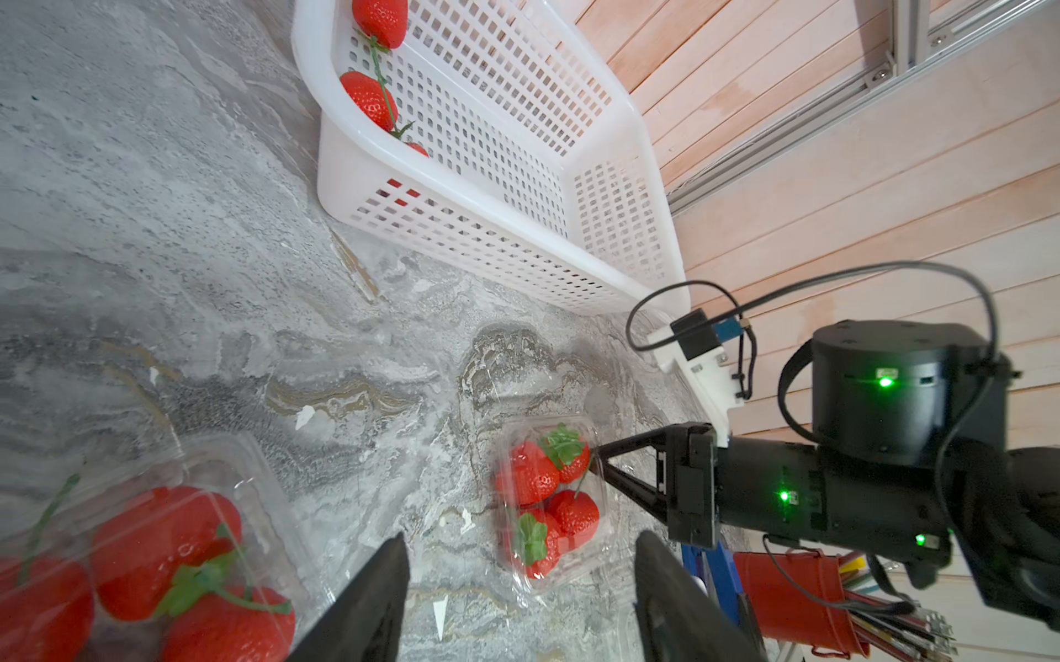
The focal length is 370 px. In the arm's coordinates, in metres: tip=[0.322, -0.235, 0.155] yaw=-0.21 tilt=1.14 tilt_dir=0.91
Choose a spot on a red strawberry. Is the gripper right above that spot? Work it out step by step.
Red strawberry: pixel (134, 571)
Where the gripper would land: (329, 549)
Gap right in the image ≈ -0.070 m
Gap up in the image ≈ -0.006 m
Image right, in the arm's axes = (cos(yaw), sin(yaw)) = (cos(-0.21), sin(-0.21)) = (0.978, -0.208)
Image up, in the arm's axes = (-sin(yaw), cos(yaw)) = (0.208, 0.978)
Move = gap right × image right + gap up × image up = -0.070 × (0.978, -0.208) + (-0.006) × (0.208, 0.978) = (-0.070, 0.009) m
New position = tip + move = (0.322, -0.235) + (-0.070, 0.009) = (0.252, -0.226) m
Length of the move = √((-0.070)² + 0.009²) = 0.071 m
Lined up (within 0.02 m)? 0.071 ≥ 0.02, so no
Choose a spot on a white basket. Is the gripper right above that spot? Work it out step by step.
White basket: pixel (531, 201)
Where the gripper would land: (329, 549)
Gap right in the image ≈ 0.137 m
Gap up in the image ≈ 0.318 m
Image right, in the arm's axes = (cos(yaw), sin(yaw)) = (cos(-0.21), sin(-0.21)) = (0.978, -0.208)
Image up, in the arm's axes = (-sin(yaw), cos(yaw)) = (0.208, 0.978)
Move = gap right × image right + gap up × image up = 0.137 × (0.978, -0.208) + 0.318 × (0.208, 0.978) = (0.200, 0.283) m
New position = tip + move = (0.322, -0.235) + (0.200, 0.283) = (0.522, 0.048) m
Length of the move = √(0.200² + 0.283²) = 0.347 m
Lined up (within 0.02 m)? 0.347 ≥ 0.02, so no
